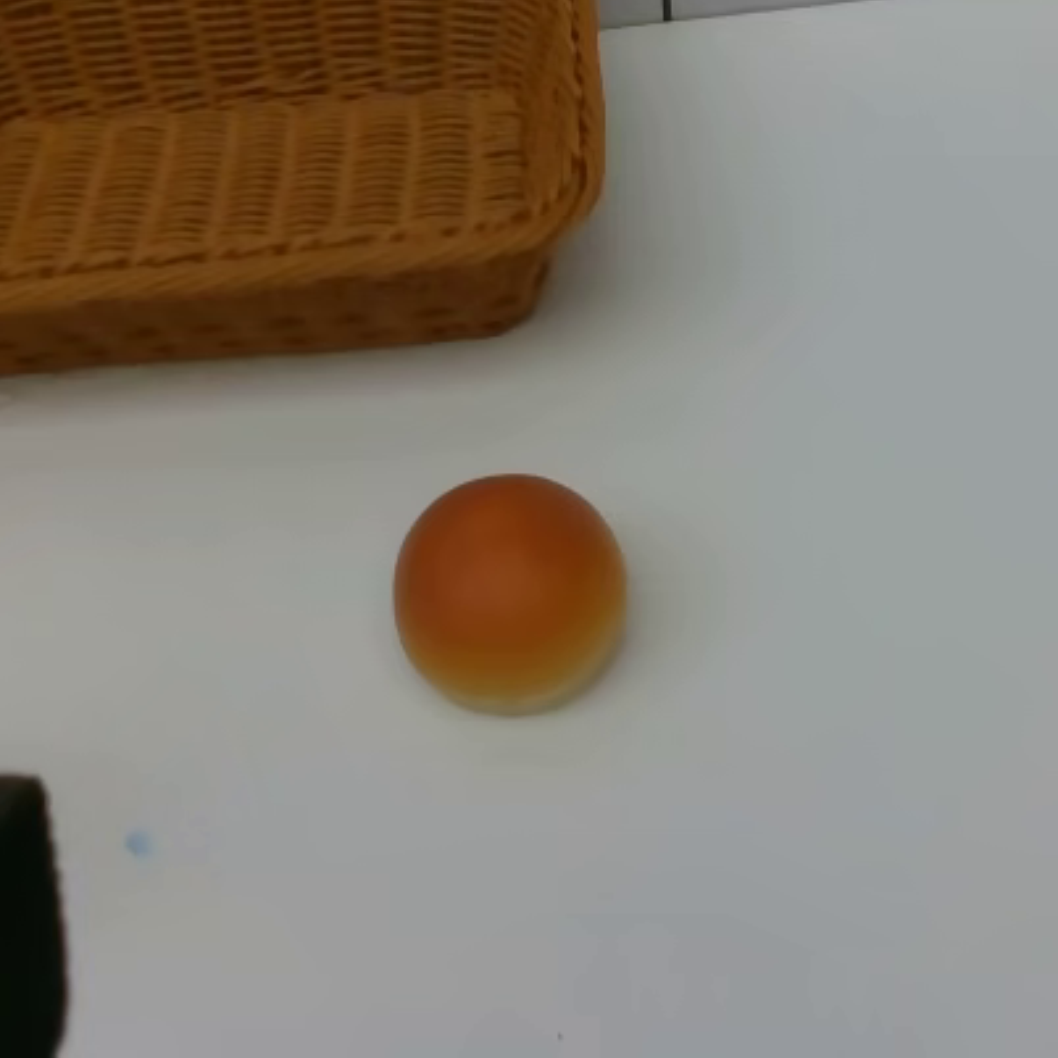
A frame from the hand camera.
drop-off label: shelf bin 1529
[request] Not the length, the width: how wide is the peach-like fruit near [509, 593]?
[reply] Approx. 6.4 cm.
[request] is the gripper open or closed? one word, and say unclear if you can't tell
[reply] unclear
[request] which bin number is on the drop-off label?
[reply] bin 1529
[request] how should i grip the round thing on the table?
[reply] gently, around its sides
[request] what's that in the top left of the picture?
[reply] a brown woven basket
